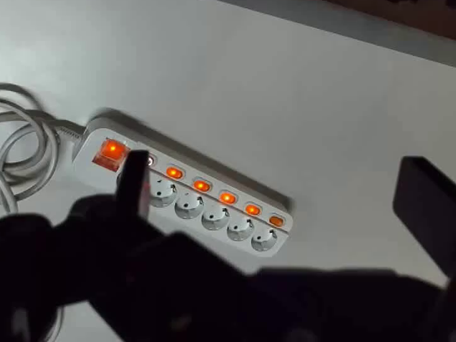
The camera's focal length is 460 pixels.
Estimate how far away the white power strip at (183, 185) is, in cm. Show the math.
Physical size ≈ 8.6 cm
Edge pixels: (169, 219), (196, 159)
Apparent size = √((196 - 169)² + (219 - 159)²) = 66 px
Distance = focal length × physical size / apparent size = 460 × 8.6 / 66 = 59.9 cm
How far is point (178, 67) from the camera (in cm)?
55.9
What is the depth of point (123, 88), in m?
0.55
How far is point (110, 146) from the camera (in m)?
0.54
